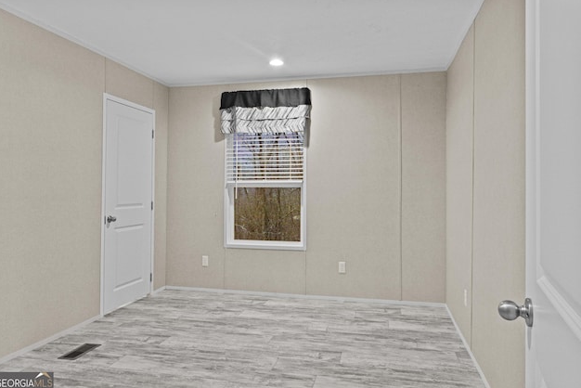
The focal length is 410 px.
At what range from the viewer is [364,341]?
10.9 feet

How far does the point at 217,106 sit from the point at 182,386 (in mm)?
3291

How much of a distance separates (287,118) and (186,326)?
8.00 feet

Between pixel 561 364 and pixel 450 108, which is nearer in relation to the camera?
pixel 561 364

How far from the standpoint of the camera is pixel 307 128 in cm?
465

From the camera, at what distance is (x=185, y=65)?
14.0ft

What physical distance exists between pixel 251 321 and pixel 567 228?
3.46 meters

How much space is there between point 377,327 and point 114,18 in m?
3.36

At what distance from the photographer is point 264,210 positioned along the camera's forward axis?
489 centimetres

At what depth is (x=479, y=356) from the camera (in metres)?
2.76

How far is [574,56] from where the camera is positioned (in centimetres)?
63

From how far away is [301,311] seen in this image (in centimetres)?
415

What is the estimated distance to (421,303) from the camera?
437 centimetres

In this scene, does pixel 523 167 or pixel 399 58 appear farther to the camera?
pixel 399 58

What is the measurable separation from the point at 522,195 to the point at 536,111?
1.16 m

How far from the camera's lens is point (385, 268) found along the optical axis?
4.45m

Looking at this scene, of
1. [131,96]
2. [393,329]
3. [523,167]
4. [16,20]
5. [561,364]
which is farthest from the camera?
[131,96]

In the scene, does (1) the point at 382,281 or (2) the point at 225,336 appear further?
(1) the point at 382,281

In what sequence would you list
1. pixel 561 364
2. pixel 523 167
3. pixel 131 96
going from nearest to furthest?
pixel 561 364 → pixel 523 167 → pixel 131 96

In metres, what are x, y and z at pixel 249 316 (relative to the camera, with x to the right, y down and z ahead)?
(-0.40, 1.20, 4.00)

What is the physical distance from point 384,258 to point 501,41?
105 inches

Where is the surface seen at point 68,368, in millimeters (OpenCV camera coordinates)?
(-1510, 1188, 2774)

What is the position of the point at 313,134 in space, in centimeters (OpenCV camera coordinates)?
(26, -68, 464)
